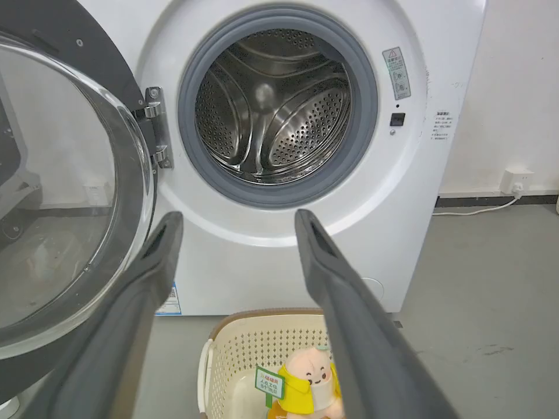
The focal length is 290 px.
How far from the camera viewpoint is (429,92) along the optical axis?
18.08 inches

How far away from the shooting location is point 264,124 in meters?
0.81

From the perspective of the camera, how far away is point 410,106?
1.590 feet

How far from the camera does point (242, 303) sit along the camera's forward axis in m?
0.65

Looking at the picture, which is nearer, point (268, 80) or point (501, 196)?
point (268, 80)

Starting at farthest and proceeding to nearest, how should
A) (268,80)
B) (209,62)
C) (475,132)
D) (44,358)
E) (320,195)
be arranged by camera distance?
(475,132) > (268,80) > (320,195) > (209,62) > (44,358)

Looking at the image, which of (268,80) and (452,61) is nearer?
(452,61)

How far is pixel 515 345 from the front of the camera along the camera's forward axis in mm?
668

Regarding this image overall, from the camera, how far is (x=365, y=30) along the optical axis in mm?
424

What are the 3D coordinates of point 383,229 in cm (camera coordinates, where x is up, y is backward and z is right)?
(-3.9, -57.7, 19.8)

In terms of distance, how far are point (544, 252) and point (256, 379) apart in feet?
3.35

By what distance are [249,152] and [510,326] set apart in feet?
2.59

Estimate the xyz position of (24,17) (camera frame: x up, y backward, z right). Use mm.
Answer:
(182, -226, -240)

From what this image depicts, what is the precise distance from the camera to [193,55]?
1.380 feet

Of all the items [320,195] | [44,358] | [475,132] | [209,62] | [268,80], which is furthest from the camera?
[475,132]

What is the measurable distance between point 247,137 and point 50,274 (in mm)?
623

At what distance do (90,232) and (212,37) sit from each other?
33.2 centimetres

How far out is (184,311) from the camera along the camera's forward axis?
2.130ft

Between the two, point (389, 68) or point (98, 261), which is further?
point (389, 68)

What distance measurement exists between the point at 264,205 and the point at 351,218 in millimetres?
169

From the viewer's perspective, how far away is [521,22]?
35.23 inches

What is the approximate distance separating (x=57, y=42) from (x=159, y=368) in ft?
1.96

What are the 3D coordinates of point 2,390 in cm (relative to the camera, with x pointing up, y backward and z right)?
(-19.6, -26.0, -29.5)
